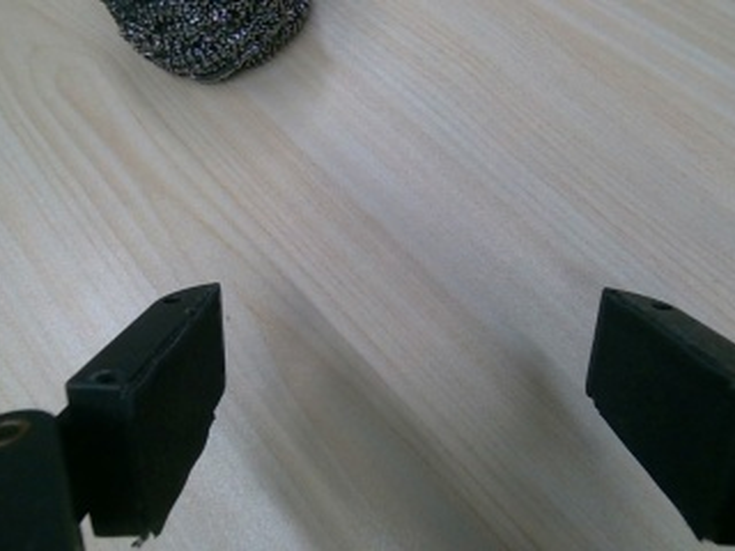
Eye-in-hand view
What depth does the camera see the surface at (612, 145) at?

13.3 cm.

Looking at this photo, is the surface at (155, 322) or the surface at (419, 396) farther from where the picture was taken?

The surface at (419, 396).

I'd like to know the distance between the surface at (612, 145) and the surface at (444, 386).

7.8 cm.

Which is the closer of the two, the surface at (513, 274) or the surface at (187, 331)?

The surface at (187, 331).

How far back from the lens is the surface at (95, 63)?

15.4 cm.

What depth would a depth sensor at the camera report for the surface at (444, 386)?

12.0 cm.

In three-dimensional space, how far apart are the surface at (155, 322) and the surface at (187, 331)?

0.5 cm.

